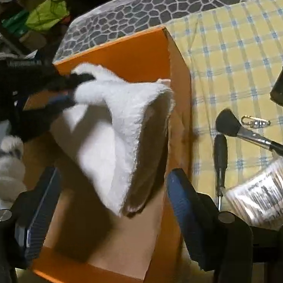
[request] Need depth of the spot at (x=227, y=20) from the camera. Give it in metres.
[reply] 0.338 metres
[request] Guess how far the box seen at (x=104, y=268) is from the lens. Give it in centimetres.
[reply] 27.0 centimetres
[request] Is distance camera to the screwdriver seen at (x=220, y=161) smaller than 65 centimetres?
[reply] yep
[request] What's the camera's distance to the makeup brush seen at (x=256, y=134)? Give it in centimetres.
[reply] 25.1 centimetres
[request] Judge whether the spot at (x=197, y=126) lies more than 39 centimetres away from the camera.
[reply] nope
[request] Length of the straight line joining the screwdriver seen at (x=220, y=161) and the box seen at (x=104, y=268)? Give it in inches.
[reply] 7.7 inches
